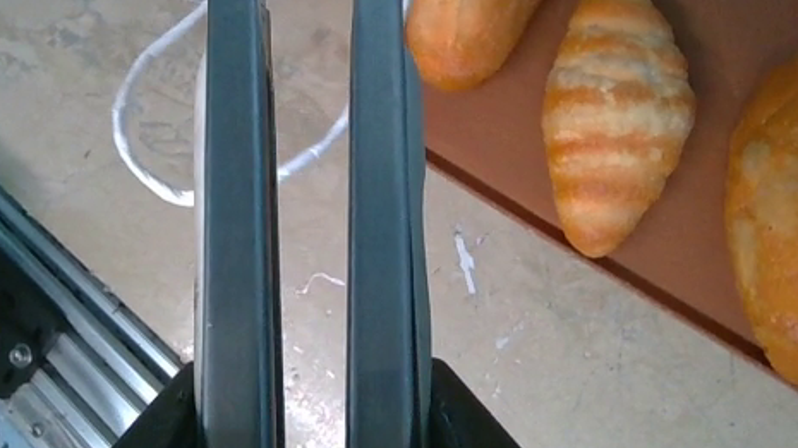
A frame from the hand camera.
**With col = int(2 * x / width), which index would the ridged croissant get, column 1 or column 0?
a) column 0
b) column 1**
b)

**Which way must the camera pan, right or left, for the tray near (733, 14) to arrive at the middle of the frame?
a) right
b) left**
a)

